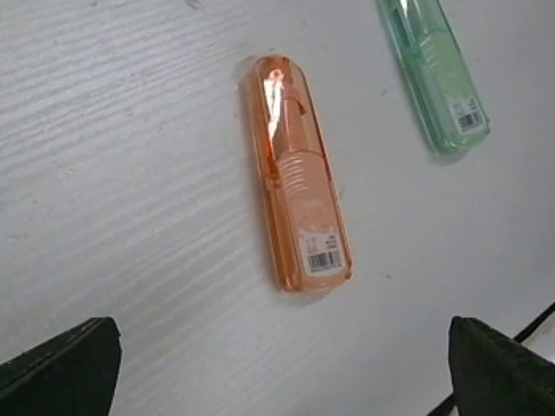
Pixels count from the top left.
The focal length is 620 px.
After a vertical flip (top swapped with bottom), which half of the image would the green stick at (430, 51) be in, right or left?
=> right
Scanning the image like a line of English text, which would you come to first, the green stick at (430, 51) or the orange stick at (299, 177)?
=> the orange stick
